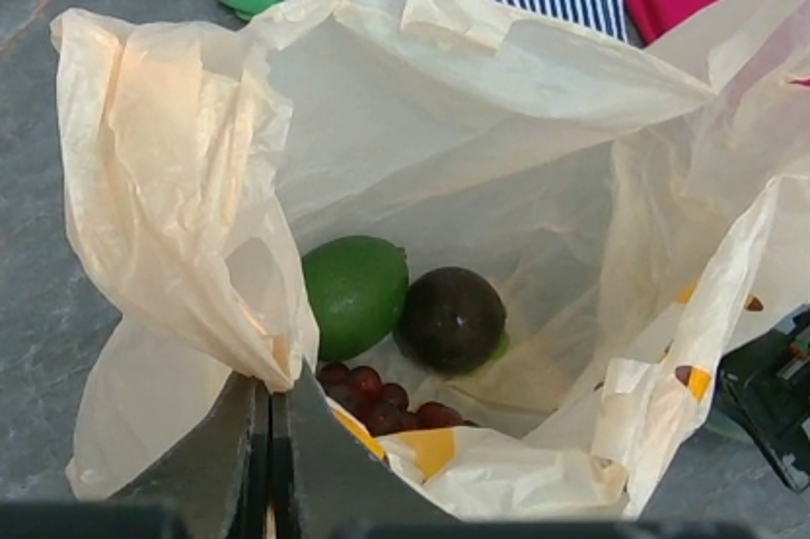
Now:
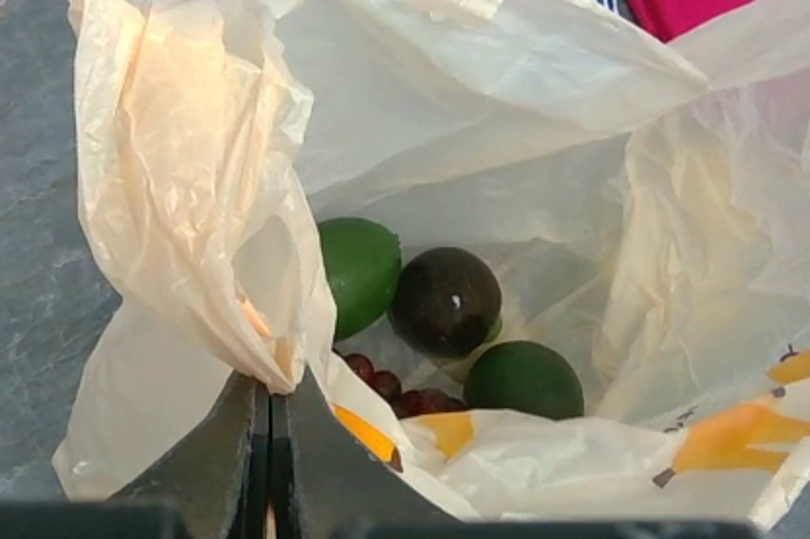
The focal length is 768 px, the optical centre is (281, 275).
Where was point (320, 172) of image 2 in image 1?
[326, 188]
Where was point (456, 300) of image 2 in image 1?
[459, 321]
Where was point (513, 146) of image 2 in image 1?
[515, 167]
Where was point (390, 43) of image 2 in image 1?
[394, 67]
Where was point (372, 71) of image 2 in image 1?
[377, 93]
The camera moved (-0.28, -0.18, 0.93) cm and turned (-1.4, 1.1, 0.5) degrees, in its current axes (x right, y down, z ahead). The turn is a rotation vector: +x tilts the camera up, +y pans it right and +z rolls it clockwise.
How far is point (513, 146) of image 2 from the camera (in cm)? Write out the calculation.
Match in image 1: (515, 167)
Lens distortion: small
Corrected for the turn = (515, 167) rotated by (1.4, -1.1, -0.5) degrees = (499, 146)
Disparity in x = 499 - 513 = -14 px
Pixels from centre = 499 - 281 = 218 px
Depth = (focal length * move right - pixels from centre * move ahead) / disparity = (768 * (-0.28) - 218 * 0.93) / (-14) = (-215.04 - 202.74) / (-14) = -417.78 / (-14) = 29.8 cm
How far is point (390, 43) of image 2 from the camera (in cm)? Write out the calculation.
Match in image 1: (394, 67)
Lens distortion: small
Corrected for the turn = (394, 67) rotated by (1.4, -1.1, -0.5) degrees = (378, 46)
Disparity in x = 378 - 390 = -12 px
Pixels from centre = 378 - 281 = 97 px
Depth = (focal length * move right - pixels from centre * move ahead) / disparity = (768 * (-0.28) - 97 * 0.93) / (-12) = (-215.04 - 90.21) / (-12) = -305.25 / (-12) = 25.4 cm
